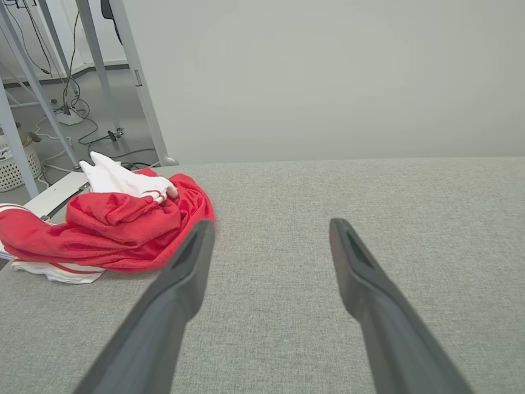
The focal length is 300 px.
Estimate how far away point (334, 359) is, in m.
0.21
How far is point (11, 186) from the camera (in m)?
1.19
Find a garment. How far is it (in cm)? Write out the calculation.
Position in the image: (121, 234)
Endpoints: (99, 193), (112, 269)
Size in pixels = √((112 - 99)² + (269 - 193)²) = 77 px
Physical size ≈ 7.3 cm
Distance from the camera = focal length × physical size / size in pixels = 300 × 7.3 / 77 = 28.4 cm
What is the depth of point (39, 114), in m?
1.95
